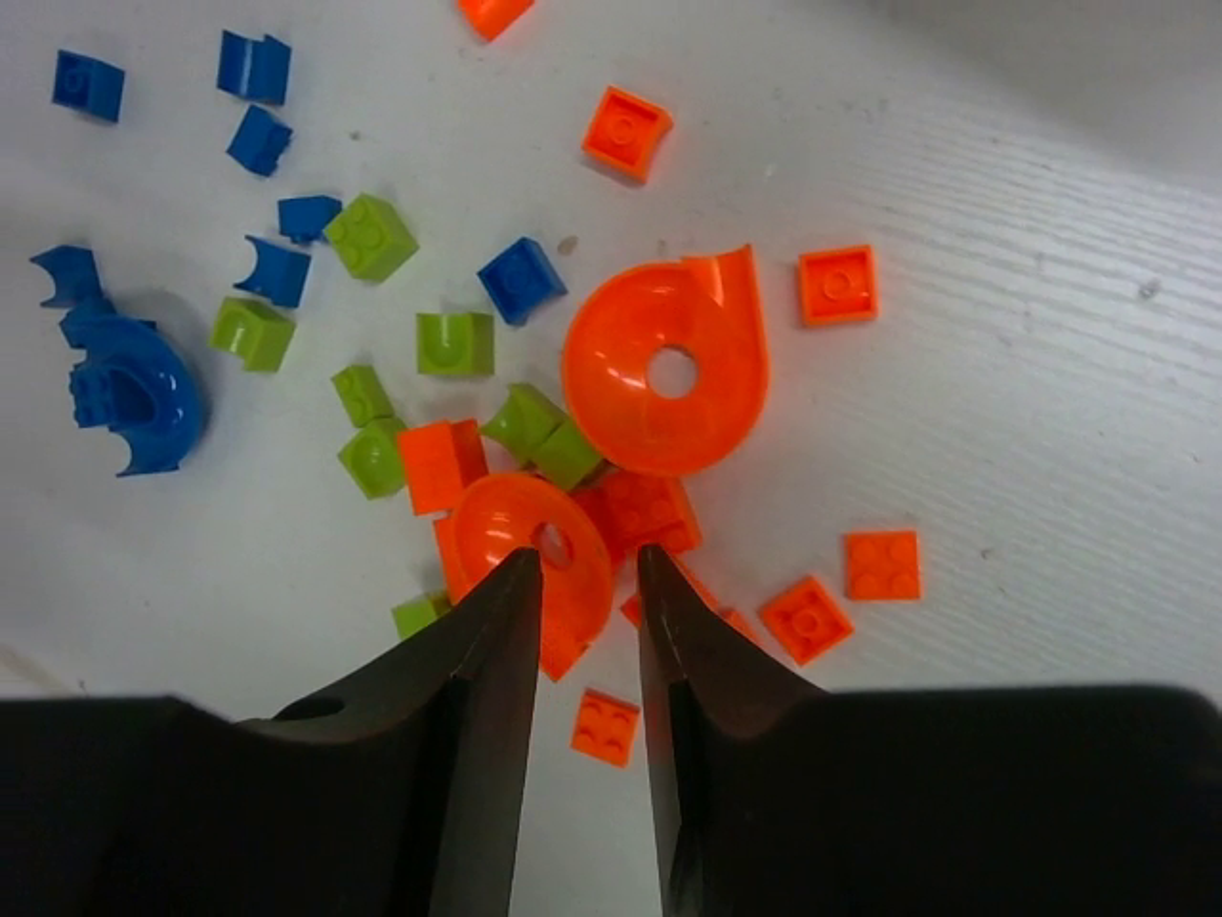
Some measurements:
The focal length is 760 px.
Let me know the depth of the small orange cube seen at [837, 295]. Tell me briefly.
The small orange cube seen at [837, 295] sits about 16.7 cm away.
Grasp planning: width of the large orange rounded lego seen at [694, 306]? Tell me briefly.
Looks like 4.6 cm.
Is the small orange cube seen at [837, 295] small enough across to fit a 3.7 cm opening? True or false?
true
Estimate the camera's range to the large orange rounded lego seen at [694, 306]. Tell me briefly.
Roughly 16.9 cm from the viewpoint.
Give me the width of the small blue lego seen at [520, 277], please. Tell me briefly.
Approximately 1.8 cm.
